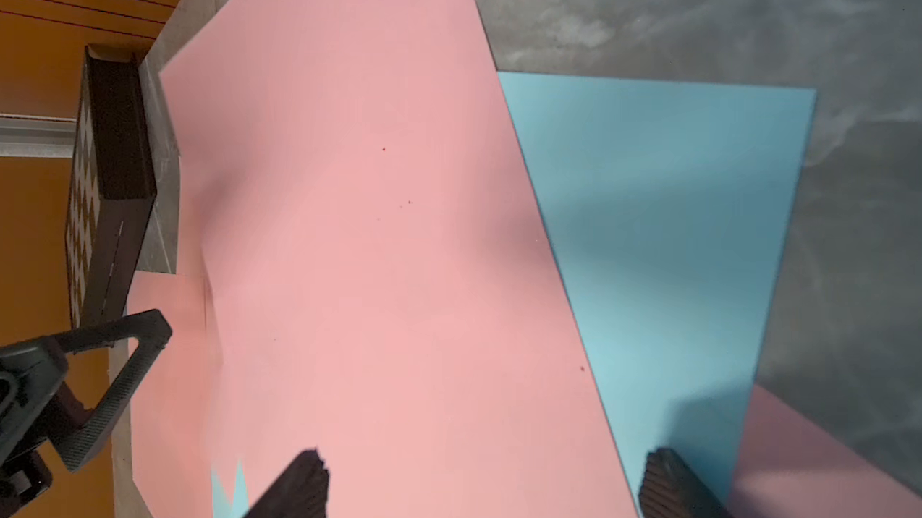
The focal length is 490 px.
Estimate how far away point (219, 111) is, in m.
0.29
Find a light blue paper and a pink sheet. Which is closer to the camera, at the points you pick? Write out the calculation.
Light blue paper: at (662, 165), depth ≈ 9.8 cm
Pink sheet: at (402, 346), depth ≈ 16.3 cm
Comparison: 9.8 < 16.3
Answer: light blue paper
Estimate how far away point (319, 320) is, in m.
0.20
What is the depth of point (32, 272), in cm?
63.5
